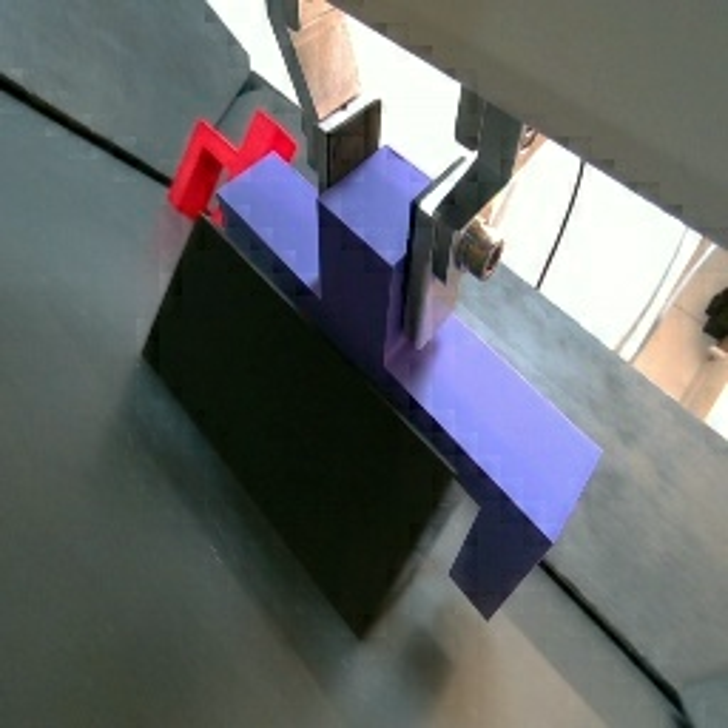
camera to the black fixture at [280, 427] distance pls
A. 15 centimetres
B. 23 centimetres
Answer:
A
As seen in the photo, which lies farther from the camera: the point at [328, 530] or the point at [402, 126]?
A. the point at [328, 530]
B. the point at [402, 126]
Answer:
B
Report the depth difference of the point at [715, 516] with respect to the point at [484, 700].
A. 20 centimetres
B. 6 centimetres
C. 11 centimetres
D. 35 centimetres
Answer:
A
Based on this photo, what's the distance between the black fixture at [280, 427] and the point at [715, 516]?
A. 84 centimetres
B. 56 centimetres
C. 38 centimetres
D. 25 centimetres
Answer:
C
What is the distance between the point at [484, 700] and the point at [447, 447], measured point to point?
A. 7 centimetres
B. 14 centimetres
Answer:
A
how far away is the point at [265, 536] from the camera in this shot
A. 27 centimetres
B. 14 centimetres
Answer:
B
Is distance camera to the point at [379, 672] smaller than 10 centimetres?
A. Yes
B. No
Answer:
B
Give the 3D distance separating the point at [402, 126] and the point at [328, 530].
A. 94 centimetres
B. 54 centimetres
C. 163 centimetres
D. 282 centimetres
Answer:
A
